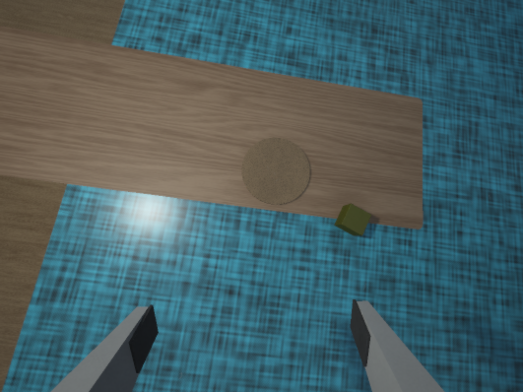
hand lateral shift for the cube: Right by 12 cm.
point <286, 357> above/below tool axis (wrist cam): Down by 21 cm.
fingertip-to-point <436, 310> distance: 35 cm.
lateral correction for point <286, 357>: Right.
